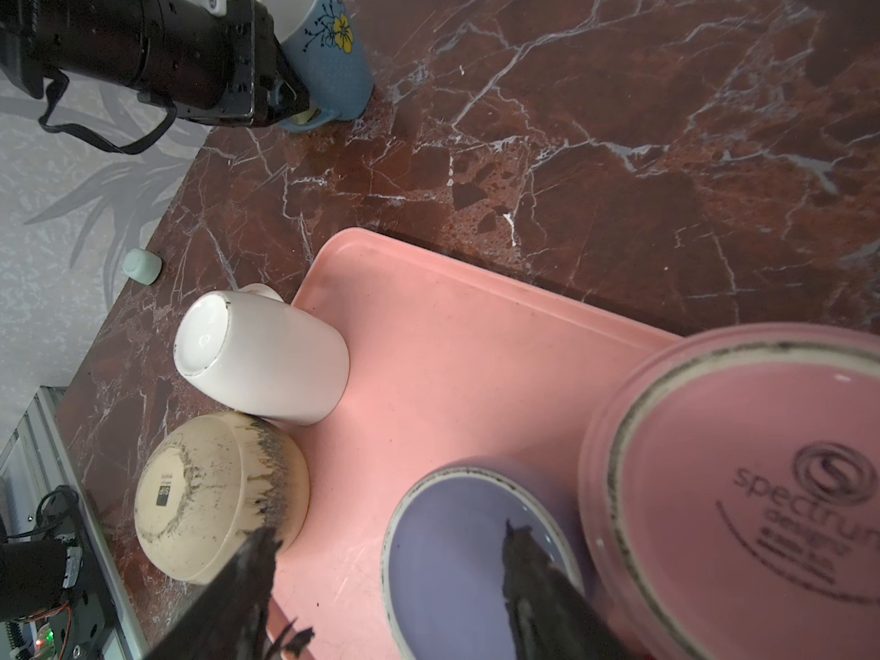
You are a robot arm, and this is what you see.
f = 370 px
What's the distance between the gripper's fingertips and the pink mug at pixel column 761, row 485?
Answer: 8.8 centimeters
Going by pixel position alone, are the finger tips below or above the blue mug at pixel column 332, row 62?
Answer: below
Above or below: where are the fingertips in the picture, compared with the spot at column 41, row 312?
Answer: below
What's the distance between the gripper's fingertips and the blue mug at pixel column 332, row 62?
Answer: 36.3 centimeters
